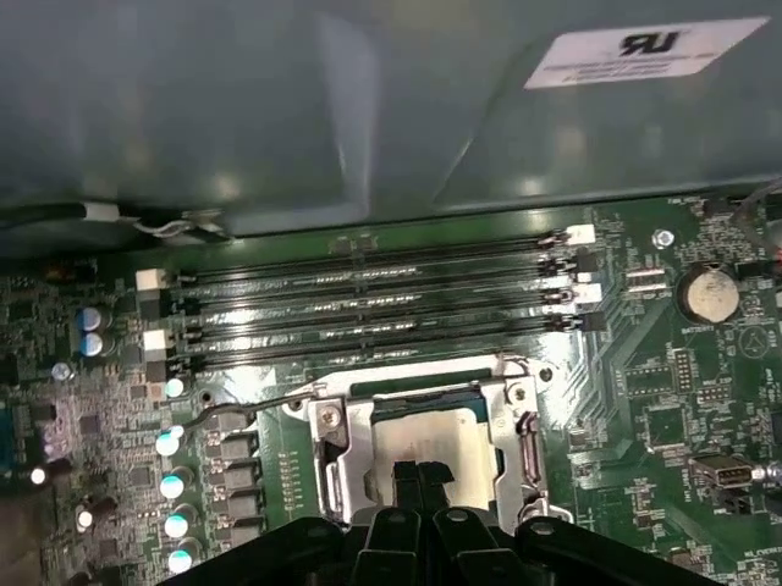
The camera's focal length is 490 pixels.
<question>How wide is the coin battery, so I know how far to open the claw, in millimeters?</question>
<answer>Around 22 mm, I'd say.</answer>
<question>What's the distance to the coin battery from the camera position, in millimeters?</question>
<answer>Estimated at 180 mm.</answer>
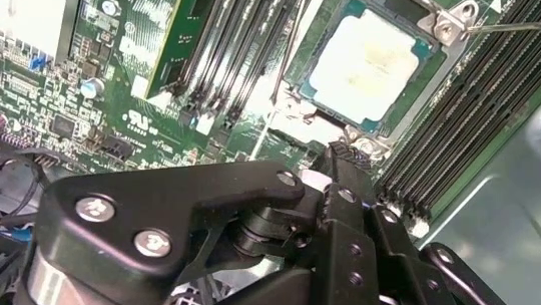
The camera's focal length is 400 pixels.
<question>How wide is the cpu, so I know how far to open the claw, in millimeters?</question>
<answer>Around 43 mm, I'd say.</answer>
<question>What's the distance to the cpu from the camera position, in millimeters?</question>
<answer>Estimated at 191 mm.</answer>
